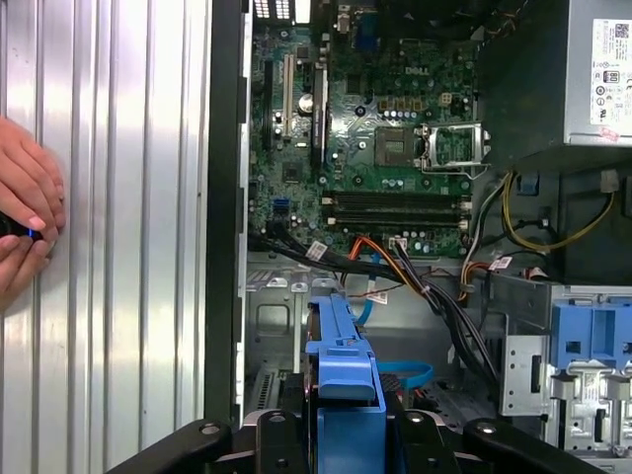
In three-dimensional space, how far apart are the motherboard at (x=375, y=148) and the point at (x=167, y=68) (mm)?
about 248 millimeters
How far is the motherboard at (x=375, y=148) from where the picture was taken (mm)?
about 422 millimeters
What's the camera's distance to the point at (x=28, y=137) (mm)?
about 416 millimeters
